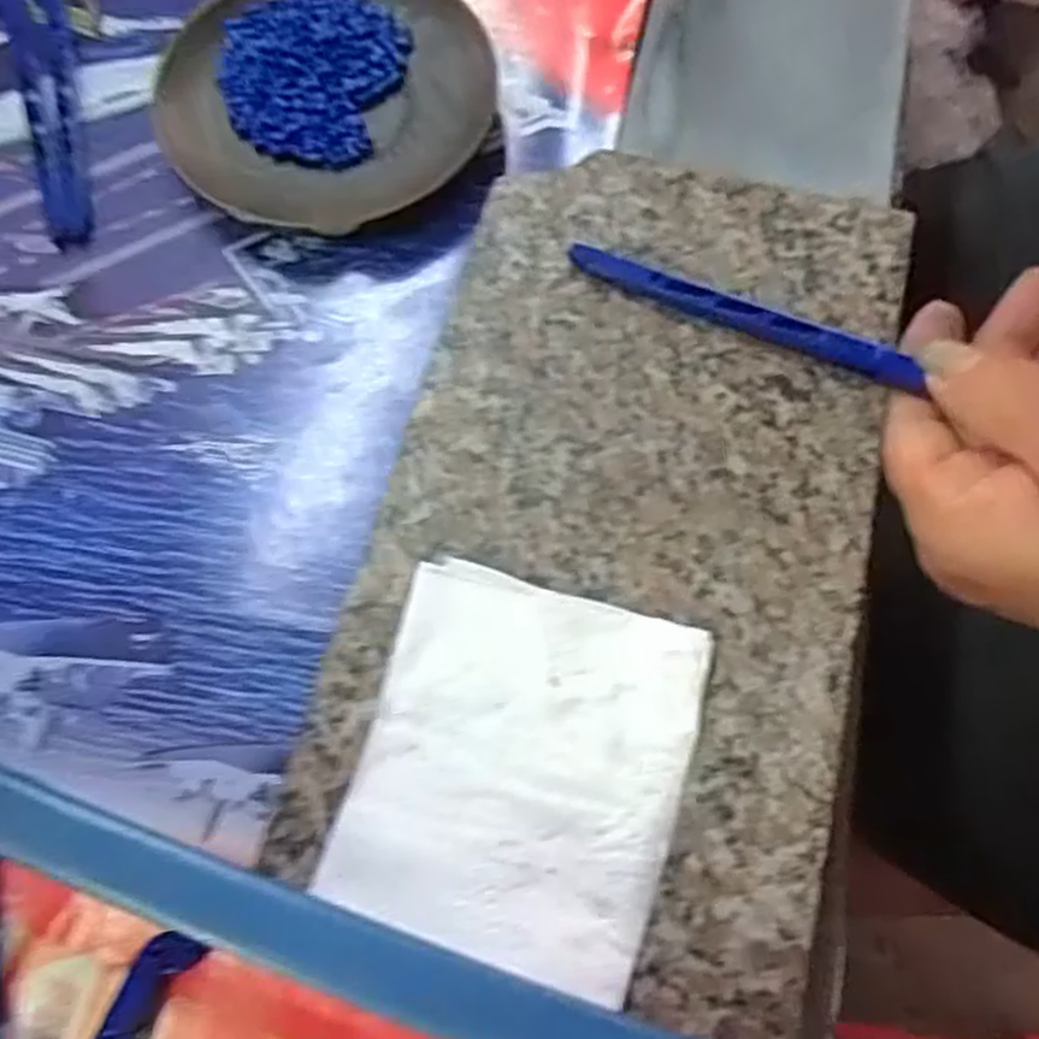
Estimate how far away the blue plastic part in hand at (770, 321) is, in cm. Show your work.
Opposite edges: (568, 257), (924, 379)
Real size ≈ 11.0 cm
Size in the image = sqrt((924 - 568)^2 + (379 - 257)^2) = 376 px
Focal length ≈ 920 px
Depth = focal length * real size / size in the image = 920 * 11.0 / 376 = 26.9 cm
